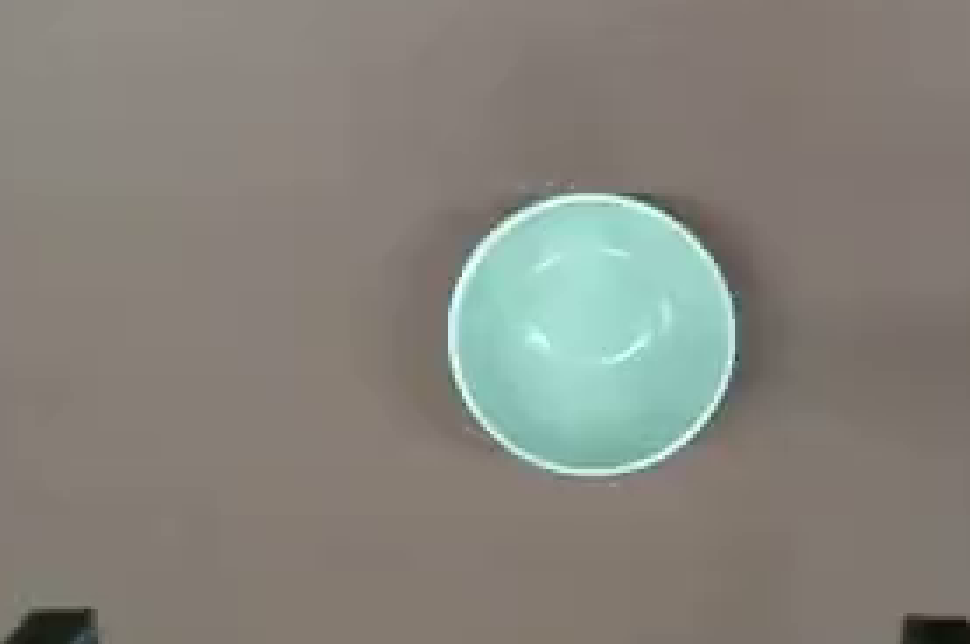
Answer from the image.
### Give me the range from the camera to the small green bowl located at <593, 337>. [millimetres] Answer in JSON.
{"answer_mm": 613}

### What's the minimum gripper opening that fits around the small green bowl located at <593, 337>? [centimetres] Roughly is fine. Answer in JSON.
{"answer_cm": 13}

